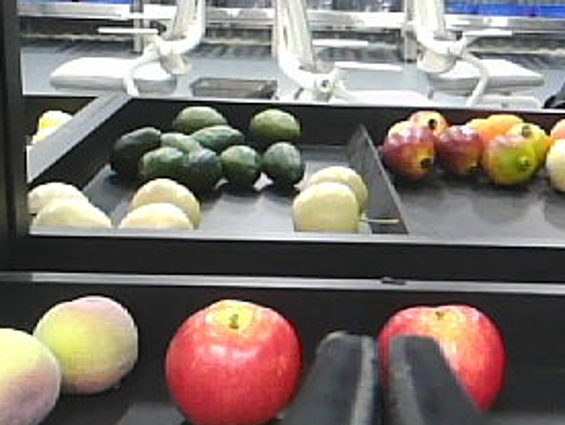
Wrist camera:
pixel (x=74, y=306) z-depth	82 cm.
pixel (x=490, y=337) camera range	75 cm.
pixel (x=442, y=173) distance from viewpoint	146 cm.
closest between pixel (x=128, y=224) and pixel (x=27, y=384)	Pixel (x=27, y=384).
